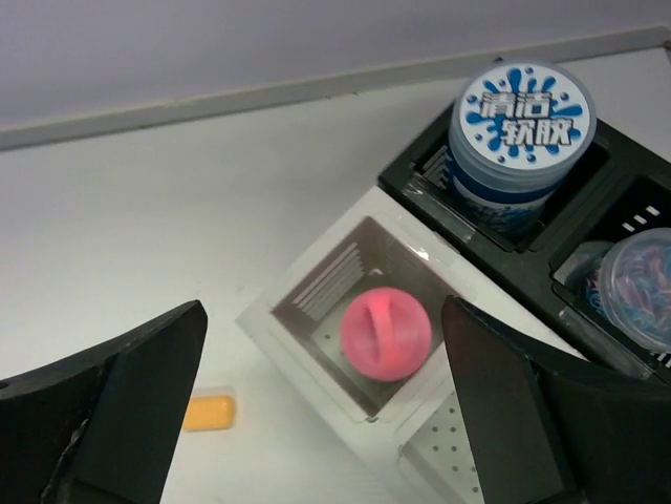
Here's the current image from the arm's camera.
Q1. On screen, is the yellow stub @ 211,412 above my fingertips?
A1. no

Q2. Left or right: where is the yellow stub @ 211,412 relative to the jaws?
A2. left

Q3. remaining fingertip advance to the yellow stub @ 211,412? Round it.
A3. 3 centimetres

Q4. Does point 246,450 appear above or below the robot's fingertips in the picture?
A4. below

